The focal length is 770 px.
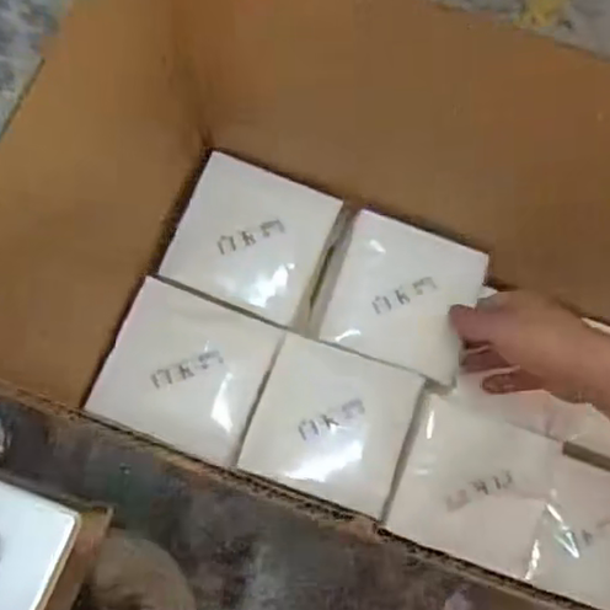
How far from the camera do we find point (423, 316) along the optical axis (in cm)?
61.8

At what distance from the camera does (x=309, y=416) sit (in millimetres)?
606

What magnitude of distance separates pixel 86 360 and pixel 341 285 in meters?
0.21

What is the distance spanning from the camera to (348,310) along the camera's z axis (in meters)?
0.62

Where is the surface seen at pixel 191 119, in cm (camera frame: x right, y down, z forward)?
(-9.3, -15.2, 63.7)

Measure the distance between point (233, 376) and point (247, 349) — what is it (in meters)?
0.02

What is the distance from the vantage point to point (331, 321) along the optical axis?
2.042ft

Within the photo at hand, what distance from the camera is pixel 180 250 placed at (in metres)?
0.63

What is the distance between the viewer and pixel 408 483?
58.6cm

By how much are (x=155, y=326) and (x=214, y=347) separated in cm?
4.8

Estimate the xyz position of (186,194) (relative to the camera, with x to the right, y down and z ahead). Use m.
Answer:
(-0.097, -0.090, 0.640)

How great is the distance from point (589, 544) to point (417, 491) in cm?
17.9

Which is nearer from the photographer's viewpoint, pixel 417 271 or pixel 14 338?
pixel 14 338

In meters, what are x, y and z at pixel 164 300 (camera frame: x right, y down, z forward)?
(-0.110, -0.003, 0.609)

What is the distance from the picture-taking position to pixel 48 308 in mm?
586

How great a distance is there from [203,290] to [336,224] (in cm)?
12.3

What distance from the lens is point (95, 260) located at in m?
0.61

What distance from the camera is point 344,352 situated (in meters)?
0.62

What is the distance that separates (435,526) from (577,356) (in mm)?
174

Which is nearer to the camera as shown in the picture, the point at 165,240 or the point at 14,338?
the point at 14,338
